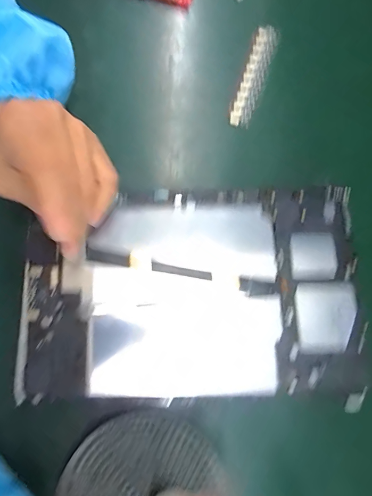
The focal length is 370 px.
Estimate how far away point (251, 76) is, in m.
0.322
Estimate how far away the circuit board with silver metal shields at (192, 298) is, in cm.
26.8
